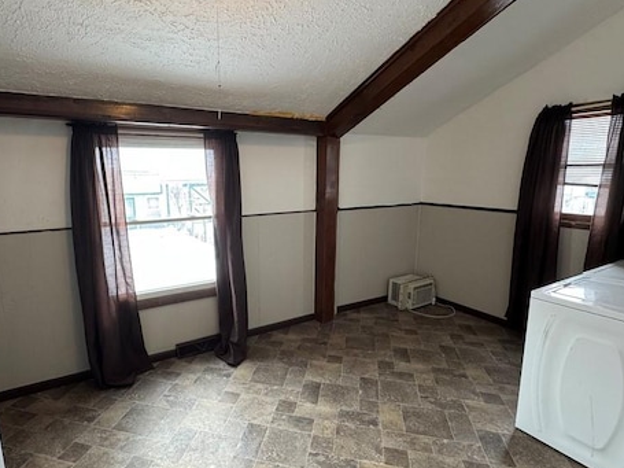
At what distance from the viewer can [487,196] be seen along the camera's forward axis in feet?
12.5

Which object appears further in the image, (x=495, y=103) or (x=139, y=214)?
(x=495, y=103)

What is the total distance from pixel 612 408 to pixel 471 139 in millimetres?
2684

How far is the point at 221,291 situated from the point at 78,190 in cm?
134

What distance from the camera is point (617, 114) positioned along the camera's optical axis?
112 inches

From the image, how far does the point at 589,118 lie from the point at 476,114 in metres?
0.91

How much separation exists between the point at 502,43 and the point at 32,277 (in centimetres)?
370

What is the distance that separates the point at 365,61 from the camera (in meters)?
2.42

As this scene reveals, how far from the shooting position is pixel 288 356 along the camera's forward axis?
9.80 feet

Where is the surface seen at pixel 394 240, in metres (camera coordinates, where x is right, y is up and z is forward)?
(0.93, -0.08, 4.30)

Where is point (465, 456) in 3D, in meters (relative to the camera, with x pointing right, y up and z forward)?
(0.82, -1.23, 2.03)

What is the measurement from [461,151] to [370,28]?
2.28 m

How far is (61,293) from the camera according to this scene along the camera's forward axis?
2.29m

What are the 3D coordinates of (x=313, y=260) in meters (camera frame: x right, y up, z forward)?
(-0.02, -0.27, 3.64)

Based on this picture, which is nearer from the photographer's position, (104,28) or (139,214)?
(104,28)

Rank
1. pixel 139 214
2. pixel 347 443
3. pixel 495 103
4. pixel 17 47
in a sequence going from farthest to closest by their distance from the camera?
pixel 495 103
pixel 139 214
pixel 347 443
pixel 17 47

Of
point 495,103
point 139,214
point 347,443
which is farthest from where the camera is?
point 495,103

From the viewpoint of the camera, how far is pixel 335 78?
257 centimetres

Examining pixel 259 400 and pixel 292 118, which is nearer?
pixel 259 400

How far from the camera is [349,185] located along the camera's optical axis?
380cm

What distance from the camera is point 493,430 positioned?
7.37 ft

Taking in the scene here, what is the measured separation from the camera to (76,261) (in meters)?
2.26

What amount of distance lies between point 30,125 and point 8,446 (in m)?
1.98
